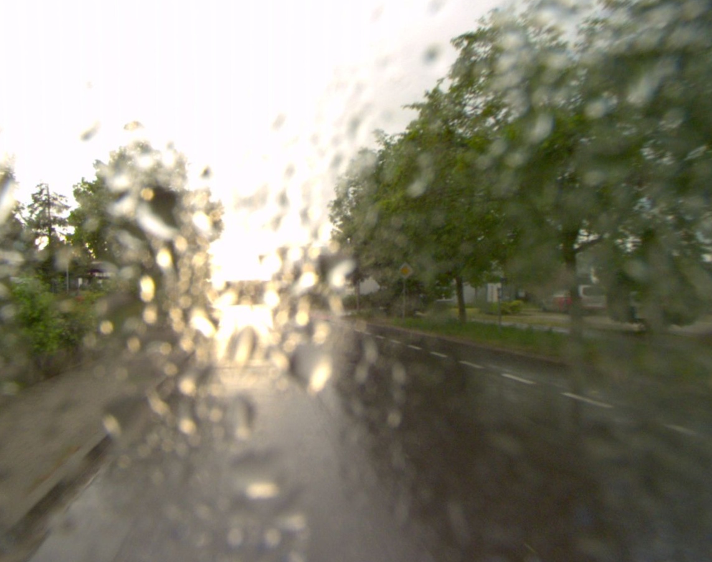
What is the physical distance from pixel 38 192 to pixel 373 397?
54.0 metres

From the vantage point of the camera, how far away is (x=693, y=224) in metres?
11.2

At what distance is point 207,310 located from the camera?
57.2 meters

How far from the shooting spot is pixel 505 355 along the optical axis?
1411 centimetres

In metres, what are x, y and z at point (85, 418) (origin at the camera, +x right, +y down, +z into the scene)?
(-3.59, 1.80, 6.86)

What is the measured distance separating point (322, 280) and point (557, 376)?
60779mm

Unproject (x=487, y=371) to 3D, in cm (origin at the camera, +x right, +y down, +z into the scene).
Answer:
(246, 183, 1192)

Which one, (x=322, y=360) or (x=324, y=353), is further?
(x=324, y=353)

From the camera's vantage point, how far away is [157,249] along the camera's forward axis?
3162cm

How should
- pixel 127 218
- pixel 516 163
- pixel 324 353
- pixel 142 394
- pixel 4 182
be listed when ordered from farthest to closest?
pixel 127 218, pixel 324 353, pixel 4 182, pixel 516 163, pixel 142 394

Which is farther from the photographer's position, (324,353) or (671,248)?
(324,353)

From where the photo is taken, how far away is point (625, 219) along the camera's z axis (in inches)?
489

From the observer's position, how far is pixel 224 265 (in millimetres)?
69979

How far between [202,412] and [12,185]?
29.4 ft

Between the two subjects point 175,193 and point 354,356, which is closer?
point 354,356

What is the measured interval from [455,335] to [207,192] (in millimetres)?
20365

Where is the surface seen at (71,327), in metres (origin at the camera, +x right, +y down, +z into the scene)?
(-5.47, 0.87, 9.98)

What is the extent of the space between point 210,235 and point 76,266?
87.1ft

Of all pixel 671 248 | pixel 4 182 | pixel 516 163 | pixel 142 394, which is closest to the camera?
pixel 142 394

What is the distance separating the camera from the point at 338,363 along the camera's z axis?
44.5 ft

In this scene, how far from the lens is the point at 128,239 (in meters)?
29.7

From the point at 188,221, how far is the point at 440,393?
981 inches

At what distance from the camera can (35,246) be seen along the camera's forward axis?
5005cm
